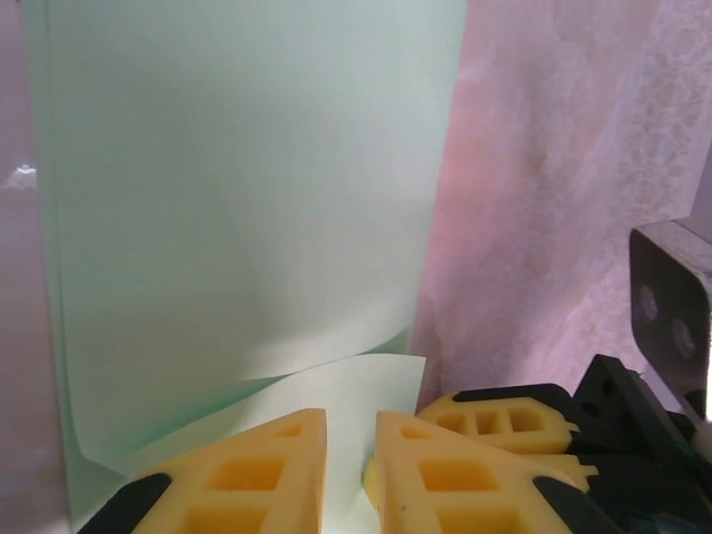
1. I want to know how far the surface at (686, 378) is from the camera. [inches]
approx. 3.9 in
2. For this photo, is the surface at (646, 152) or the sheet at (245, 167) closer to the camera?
the sheet at (245, 167)
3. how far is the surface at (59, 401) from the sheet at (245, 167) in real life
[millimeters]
approx. 54 mm
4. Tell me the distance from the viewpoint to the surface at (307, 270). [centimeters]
approx. 10.6 cm
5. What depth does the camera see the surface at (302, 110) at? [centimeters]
approx. 9.4 cm
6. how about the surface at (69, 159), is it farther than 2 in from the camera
yes
